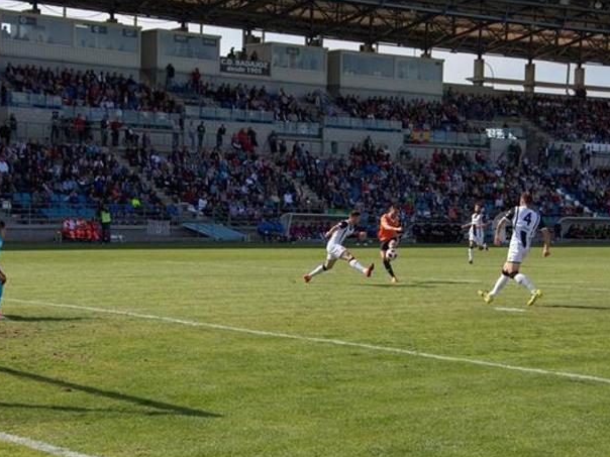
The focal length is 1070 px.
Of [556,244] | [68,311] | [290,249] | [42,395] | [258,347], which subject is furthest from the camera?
[556,244]

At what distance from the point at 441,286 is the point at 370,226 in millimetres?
30569

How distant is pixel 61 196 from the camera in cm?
4842

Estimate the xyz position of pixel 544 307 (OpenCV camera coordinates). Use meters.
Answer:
(4.29, 1.41, 19.15)

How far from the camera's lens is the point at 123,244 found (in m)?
44.5

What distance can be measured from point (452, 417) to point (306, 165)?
51.1m

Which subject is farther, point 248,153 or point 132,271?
point 248,153

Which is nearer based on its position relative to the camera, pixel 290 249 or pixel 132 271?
pixel 132 271

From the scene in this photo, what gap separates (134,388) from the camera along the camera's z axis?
1050 centimetres

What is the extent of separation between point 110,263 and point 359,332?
16898 millimetres

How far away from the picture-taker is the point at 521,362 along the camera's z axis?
12.6 meters

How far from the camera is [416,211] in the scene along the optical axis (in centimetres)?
5892

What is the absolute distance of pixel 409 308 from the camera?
1861 cm

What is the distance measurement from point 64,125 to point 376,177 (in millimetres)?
18149

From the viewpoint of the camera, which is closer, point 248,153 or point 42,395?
point 42,395

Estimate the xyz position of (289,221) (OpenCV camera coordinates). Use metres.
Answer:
(-0.78, -0.35, 53.46)

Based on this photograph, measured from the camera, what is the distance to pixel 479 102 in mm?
77864

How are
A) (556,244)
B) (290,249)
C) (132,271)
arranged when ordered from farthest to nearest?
1. (556,244)
2. (290,249)
3. (132,271)

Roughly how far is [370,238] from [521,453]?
4506 centimetres

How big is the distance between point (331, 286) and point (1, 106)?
115 feet

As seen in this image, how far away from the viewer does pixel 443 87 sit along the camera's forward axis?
257ft

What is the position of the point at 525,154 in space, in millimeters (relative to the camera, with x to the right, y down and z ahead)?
(15382, -5140, 74685)

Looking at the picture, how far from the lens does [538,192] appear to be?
2618 inches
